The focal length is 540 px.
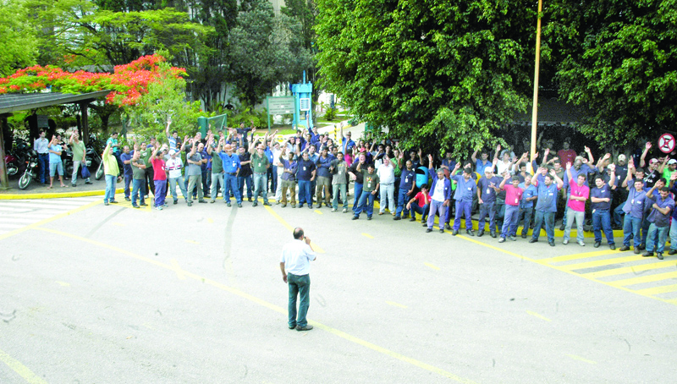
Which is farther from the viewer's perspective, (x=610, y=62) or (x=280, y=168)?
(x=280, y=168)

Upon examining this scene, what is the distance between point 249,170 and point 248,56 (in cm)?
2610

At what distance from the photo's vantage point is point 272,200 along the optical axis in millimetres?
16953

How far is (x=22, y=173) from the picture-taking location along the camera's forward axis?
65.2 feet

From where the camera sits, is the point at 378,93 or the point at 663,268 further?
the point at 378,93

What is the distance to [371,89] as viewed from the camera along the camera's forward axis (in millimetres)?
14906

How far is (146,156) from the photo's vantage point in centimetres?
1542

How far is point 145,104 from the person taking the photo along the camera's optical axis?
21.8 meters

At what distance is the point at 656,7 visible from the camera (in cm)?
1230

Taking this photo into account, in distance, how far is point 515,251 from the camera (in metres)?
12.1

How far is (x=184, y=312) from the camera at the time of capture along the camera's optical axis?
8352 mm

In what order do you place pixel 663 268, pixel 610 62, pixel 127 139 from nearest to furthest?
pixel 663 268, pixel 610 62, pixel 127 139

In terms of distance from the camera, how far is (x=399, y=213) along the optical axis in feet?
49.1

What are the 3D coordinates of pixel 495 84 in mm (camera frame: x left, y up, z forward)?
(-3998, 2748, 13789)

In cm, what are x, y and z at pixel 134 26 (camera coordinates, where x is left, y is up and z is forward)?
(1279, 1035, 3388)

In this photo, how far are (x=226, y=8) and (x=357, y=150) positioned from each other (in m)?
27.7

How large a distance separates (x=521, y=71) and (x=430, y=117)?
2663mm

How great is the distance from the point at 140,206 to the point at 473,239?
940 cm

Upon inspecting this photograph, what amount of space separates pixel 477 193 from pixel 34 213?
469 inches

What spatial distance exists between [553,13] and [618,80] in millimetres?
2326

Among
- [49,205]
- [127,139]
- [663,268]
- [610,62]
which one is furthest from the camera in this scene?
[127,139]

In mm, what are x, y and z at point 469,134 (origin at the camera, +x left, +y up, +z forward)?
(-3405, 1510, 14102)
